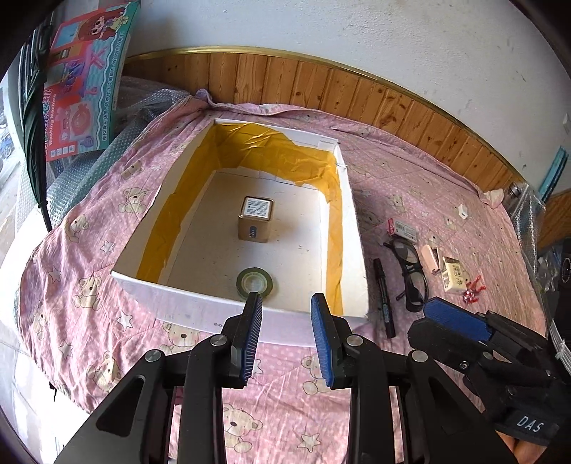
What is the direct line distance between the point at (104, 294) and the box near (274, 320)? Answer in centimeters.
26.4 centimeters
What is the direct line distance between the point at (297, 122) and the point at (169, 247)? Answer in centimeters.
53.9 centimeters
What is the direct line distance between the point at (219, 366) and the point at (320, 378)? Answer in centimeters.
21.5 centimeters
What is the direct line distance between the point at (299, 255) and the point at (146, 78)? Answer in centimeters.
81.5 centimeters
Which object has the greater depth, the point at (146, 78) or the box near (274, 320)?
the point at (146, 78)
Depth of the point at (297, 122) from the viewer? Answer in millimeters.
602 millimeters
